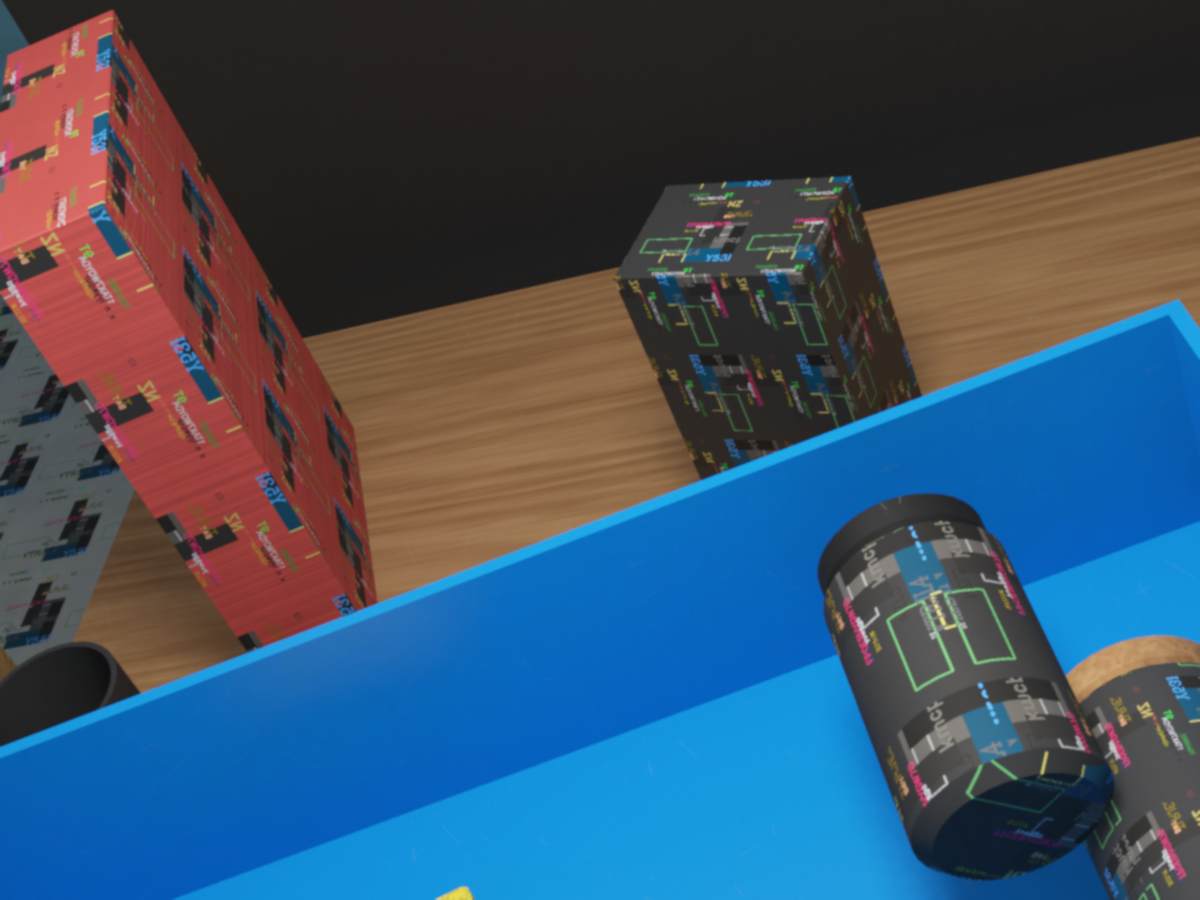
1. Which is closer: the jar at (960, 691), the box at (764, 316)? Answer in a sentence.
For the jar at (960, 691) versus the box at (764, 316), closer to the camera is the jar.
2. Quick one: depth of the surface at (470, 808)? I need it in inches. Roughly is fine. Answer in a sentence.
Seen from the camera, the surface at (470, 808) lies at a depth of 35 inches.
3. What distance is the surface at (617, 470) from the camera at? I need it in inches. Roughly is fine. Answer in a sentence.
From the look of it, the surface at (617, 470) is 41 inches from the camera.
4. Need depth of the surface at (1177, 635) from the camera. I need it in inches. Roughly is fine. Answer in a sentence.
Relative to the camera, the surface at (1177, 635) sits at a depth of 32 inches.
